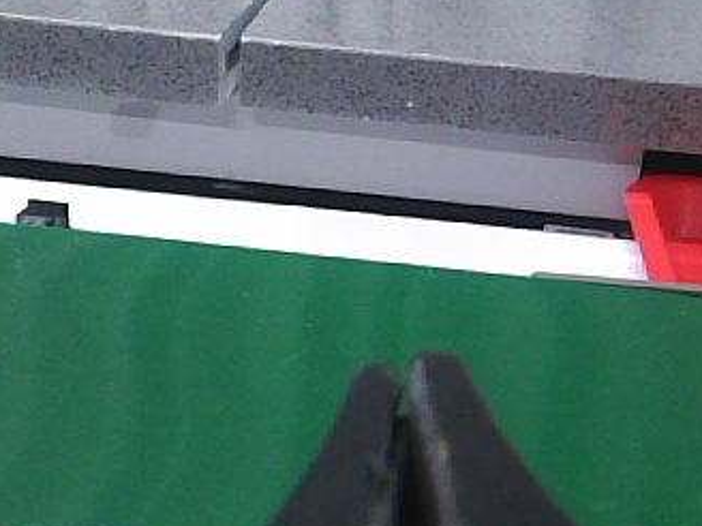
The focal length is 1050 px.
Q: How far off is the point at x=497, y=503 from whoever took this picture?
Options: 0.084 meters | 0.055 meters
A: 0.084 meters
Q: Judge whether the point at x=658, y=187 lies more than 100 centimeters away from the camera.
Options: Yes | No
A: No
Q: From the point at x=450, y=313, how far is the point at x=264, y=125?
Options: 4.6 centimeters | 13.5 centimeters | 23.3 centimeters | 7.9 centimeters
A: 23.3 centimeters
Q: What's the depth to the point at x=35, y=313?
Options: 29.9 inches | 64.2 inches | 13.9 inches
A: 13.9 inches
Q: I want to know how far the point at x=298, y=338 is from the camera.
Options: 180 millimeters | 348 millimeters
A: 348 millimeters
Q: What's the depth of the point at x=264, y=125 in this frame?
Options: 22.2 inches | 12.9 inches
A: 22.2 inches
